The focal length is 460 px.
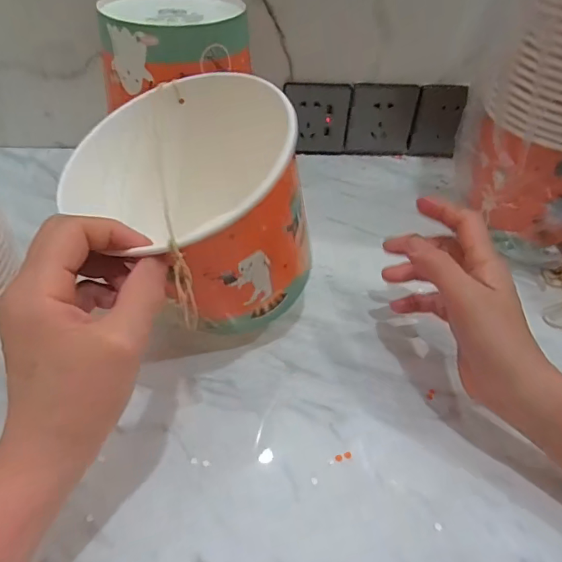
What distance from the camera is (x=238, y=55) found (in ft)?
1.372

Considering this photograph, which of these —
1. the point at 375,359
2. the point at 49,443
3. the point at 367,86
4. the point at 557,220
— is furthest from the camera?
the point at 367,86

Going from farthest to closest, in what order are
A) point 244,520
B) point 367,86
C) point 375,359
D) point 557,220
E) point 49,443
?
point 367,86 > point 557,220 > point 375,359 > point 244,520 > point 49,443

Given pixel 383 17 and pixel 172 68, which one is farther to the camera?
pixel 383 17

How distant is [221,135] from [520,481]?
1.124 feet

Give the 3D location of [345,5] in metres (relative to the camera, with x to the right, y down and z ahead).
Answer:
(0.072, -0.306, 0.512)

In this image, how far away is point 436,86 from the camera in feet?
1.865

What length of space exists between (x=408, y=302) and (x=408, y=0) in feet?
1.167

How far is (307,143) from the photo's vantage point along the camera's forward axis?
613 millimetres

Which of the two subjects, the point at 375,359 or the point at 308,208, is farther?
the point at 308,208

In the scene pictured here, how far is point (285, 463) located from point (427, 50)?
1.573 ft

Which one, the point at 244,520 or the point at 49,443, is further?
the point at 244,520

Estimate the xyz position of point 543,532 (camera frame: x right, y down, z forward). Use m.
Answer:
(0.168, 0.161, 0.294)

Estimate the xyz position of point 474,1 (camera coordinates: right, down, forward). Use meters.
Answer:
(0.207, -0.299, 0.492)

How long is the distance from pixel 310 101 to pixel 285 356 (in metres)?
0.347

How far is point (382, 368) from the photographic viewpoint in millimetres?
380

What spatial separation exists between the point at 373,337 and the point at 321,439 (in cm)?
10.8

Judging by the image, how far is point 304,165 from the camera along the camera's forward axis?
604 millimetres

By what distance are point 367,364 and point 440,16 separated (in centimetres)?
39.7

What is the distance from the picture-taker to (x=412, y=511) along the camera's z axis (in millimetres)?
302

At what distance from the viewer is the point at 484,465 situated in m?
0.326

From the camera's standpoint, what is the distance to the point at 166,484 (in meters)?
0.306

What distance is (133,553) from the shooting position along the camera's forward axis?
0.909 feet
